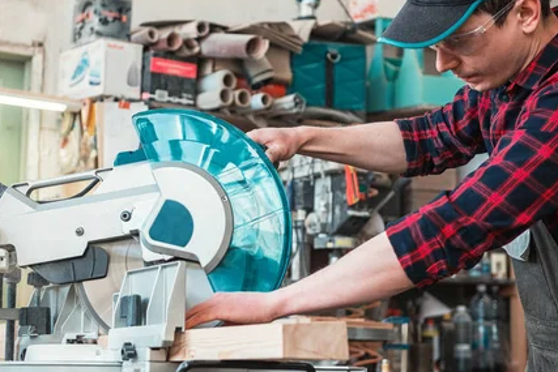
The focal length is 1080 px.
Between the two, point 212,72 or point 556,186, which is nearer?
point 556,186

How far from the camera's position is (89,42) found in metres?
4.93

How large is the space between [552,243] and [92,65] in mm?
3553

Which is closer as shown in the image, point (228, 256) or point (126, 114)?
point (228, 256)

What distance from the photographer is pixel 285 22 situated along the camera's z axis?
202 inches

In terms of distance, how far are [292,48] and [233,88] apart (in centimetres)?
41

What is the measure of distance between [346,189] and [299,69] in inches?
33.4

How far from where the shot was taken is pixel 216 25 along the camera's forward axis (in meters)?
5.04

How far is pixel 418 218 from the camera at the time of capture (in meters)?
1.49

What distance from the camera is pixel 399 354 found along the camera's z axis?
5473 mm

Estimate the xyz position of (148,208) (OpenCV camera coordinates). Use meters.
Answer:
(-0.21, 0.04, 1.72)

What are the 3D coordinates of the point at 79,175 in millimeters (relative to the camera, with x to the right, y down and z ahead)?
(-350, -18, 1880)

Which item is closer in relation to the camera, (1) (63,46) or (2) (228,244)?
(2) (228,244)

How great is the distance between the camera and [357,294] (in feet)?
4.95

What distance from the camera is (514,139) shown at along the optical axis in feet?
4.96

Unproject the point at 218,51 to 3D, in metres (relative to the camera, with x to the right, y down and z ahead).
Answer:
(-0.28, -0.62, 4.97)

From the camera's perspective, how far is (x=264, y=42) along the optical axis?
4981 mm

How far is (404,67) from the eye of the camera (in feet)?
18.3

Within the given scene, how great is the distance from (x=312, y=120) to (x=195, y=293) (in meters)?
3.60

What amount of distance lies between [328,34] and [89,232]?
3827mm

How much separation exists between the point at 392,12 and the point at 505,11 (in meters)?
4.21
